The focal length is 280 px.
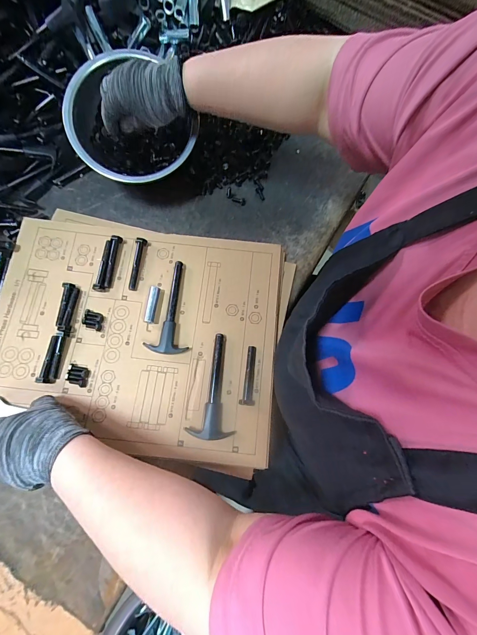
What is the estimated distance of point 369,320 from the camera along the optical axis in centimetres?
22.8

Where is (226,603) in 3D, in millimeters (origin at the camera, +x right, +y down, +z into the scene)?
(-8, 179, 173)

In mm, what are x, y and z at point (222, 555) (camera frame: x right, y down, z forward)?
(-11, 174, 201)

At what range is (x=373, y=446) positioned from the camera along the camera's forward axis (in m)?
0.170

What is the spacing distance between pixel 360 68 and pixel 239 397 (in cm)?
36.6

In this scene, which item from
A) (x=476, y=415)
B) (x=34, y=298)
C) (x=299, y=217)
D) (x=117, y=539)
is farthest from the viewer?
(x=299, y=217)

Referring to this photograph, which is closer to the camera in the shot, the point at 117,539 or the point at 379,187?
the point at 117,539

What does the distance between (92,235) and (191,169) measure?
18.5 centimetres

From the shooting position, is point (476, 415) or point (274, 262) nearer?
point (476, 415)

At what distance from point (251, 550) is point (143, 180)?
0.422 m

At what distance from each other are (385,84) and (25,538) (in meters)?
0.604

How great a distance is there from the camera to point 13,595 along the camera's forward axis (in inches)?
12.33

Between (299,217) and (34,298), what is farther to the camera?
(299,217)

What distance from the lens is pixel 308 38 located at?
0.280 m

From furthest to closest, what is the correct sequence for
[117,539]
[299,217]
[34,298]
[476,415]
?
[299,217], [34,298], [117,539], [476,415]

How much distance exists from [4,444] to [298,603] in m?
0.283

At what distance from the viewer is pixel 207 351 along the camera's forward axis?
0.371m

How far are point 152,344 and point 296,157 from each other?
395 millimetres

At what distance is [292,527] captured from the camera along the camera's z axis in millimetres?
192

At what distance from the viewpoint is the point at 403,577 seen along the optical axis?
0.127 m

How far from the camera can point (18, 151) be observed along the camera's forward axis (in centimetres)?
41.2

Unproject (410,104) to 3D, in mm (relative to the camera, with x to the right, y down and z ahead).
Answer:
(135, -167, 216)

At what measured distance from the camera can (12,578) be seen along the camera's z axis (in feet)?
1.039
